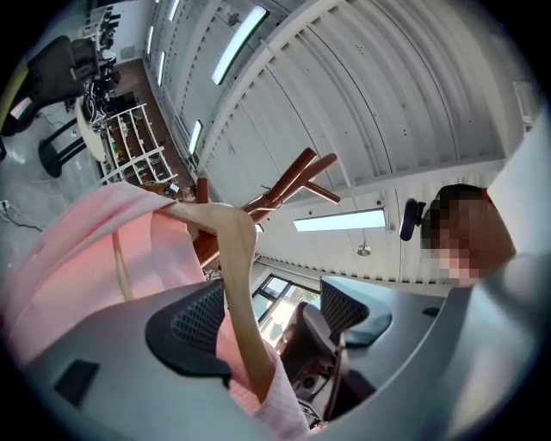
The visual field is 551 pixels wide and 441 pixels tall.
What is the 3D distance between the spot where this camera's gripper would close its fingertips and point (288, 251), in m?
3.40

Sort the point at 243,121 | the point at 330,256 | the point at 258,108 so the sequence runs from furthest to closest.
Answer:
the point at 330,256, the point at 243,121, the point at 258,108

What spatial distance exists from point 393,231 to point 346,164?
1.04 metres

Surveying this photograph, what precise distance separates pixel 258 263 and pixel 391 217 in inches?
168.88

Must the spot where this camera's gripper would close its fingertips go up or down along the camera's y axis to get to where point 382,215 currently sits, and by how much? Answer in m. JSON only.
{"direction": "up", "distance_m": 0.088}

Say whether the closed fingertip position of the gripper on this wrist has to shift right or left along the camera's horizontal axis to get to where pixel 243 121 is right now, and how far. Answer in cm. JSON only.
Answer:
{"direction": "left", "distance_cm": 54.8}

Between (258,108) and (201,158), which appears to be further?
(201,158)

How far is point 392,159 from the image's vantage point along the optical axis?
3.223ft

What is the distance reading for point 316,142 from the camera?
1.40 m

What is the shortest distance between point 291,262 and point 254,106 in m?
3.67

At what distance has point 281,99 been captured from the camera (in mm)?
1285

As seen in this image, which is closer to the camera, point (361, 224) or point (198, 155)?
point (361, 224)

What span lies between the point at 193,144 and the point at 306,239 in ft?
11.04

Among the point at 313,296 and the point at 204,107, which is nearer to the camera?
the point at 204,107

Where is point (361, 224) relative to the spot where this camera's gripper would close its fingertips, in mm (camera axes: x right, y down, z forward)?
(877, -2, 1100)

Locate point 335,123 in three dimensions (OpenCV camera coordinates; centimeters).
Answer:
(64.2, -103.7, 114.8)

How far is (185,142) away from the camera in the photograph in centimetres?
306.5

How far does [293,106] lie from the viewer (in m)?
1.27

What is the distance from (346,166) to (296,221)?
970 mm

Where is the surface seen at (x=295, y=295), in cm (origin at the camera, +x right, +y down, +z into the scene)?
(54.8, 208.5, 327.1)

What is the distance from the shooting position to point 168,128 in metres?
3.02

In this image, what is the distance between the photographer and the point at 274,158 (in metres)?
1.93

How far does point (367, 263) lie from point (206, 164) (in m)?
4.70

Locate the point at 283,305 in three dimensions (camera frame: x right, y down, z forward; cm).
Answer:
(21.6, 236.3, 319.4)

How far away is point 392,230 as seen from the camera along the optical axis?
1.34 m

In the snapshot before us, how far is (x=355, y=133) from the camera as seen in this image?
3.544 feet

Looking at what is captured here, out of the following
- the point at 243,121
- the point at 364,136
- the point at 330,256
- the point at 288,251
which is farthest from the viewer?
the point at 288,251
